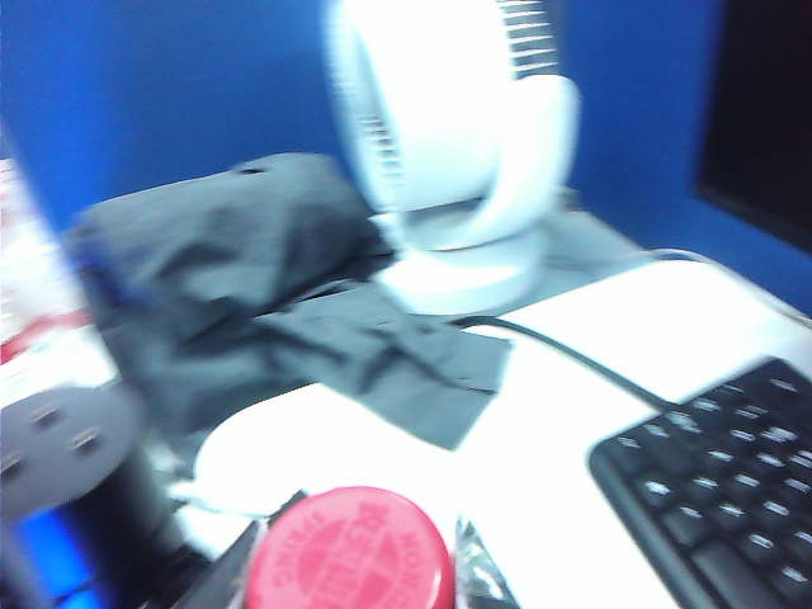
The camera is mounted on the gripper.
<question>From this vantage point, how far off is the red cap near column 352, row 550?
1. 8.6cm
2. 4.9cm</question>
<answer>1</answer>
